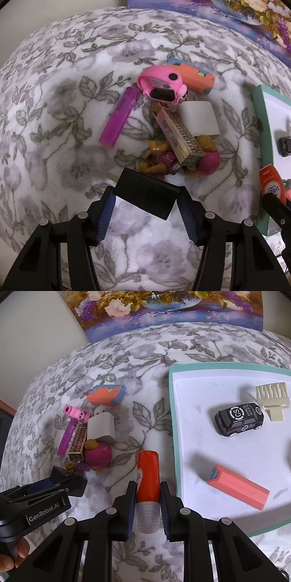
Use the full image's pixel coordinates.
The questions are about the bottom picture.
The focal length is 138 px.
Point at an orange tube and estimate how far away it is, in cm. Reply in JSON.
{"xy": [147, 481], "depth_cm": 10.4}
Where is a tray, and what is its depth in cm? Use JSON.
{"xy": [196, 440], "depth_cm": 16.4}
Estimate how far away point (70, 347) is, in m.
0.40
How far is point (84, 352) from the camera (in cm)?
36.0
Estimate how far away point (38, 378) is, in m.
0.47
